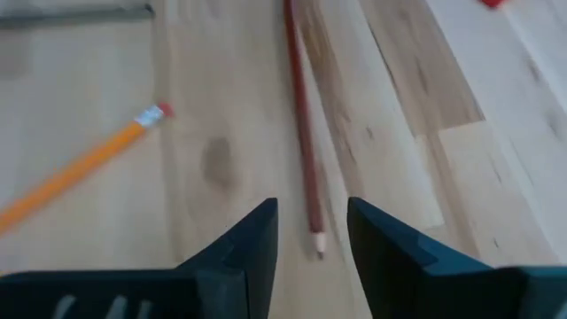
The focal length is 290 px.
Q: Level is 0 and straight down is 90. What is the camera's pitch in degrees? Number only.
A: 70
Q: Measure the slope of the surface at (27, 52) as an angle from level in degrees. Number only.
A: 0
